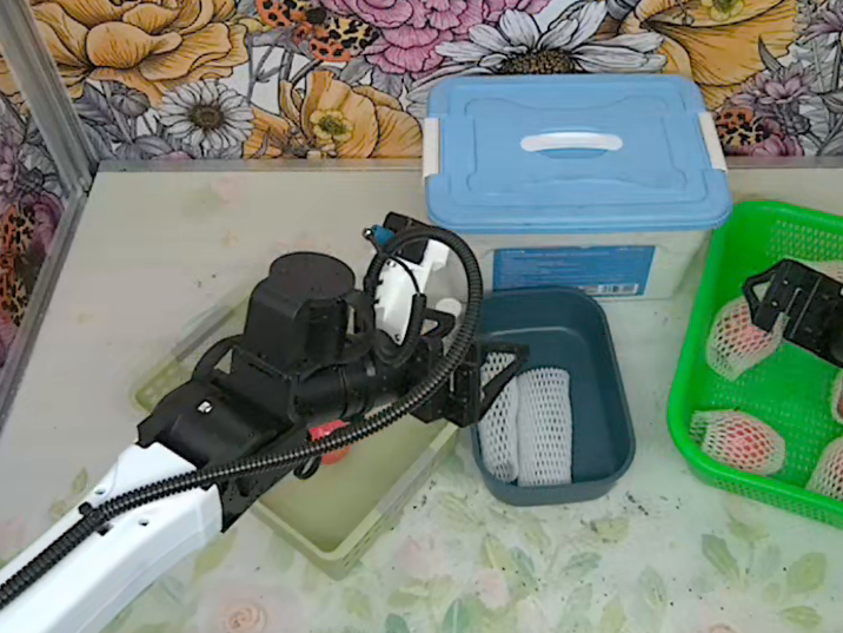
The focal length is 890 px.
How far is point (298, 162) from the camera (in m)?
1.274
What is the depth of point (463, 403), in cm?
65.1
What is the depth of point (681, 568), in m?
0.884
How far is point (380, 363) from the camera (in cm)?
64.5
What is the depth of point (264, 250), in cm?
115.3
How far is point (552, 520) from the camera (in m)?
0.916
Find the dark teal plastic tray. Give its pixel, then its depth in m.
(569, 331), 1.046 m
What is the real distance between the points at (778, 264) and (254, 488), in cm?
49.7
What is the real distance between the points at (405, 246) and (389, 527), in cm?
39.7
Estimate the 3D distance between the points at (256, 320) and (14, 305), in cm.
68.8
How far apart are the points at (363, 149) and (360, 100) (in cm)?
8.4
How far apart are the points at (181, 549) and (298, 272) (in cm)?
18.1
